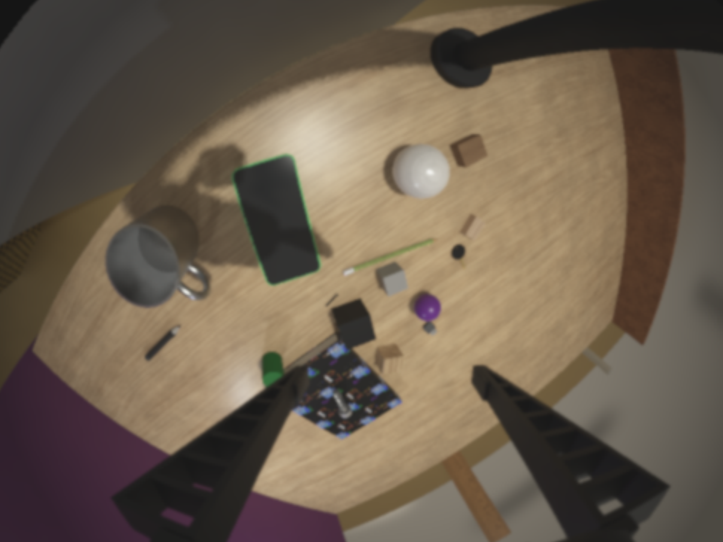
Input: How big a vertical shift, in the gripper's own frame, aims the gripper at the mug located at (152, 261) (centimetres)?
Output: up 6.2 cm
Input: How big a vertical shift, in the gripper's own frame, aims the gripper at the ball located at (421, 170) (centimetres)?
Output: up 14.9 cm
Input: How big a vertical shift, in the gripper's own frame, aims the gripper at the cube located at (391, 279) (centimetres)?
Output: up 2.4 cm
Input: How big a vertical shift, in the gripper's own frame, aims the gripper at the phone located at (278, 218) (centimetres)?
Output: up 10.2 cm
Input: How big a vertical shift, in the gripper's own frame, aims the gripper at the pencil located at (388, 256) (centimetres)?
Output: up 5.3 cm
